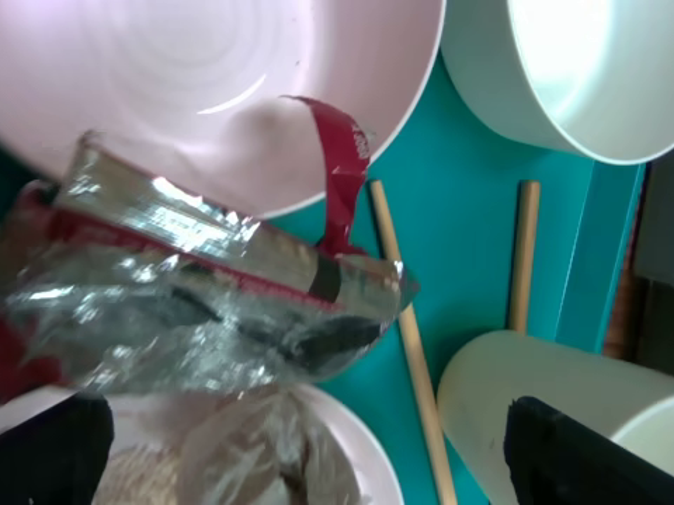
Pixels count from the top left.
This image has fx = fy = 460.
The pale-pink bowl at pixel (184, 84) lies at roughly 132 mm from the camera.
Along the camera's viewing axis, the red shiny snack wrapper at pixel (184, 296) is 86 mm out.
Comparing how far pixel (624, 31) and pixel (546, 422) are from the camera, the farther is pixel (624, 31).
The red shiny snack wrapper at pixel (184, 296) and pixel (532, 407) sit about 70 mm from each other.
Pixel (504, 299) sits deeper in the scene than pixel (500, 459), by 61 mm.
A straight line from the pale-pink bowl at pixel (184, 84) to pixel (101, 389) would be 90 mm long.
